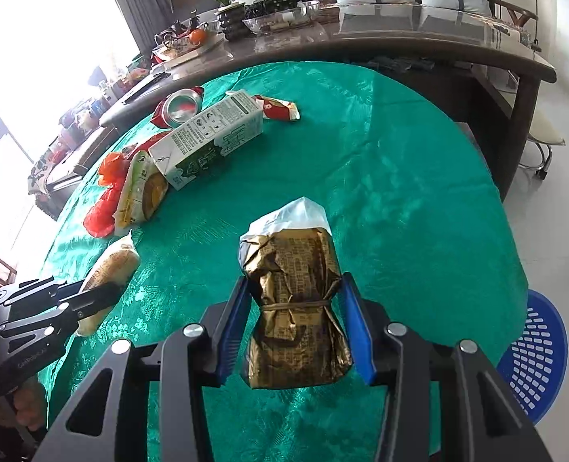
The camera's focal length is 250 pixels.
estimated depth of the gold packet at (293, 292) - 0.107 m
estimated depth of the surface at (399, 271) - 0.144 m
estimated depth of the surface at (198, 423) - 0.045 m
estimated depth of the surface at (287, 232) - 0.116 m
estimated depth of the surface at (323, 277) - 0.111 m
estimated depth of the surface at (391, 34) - 0.336 m
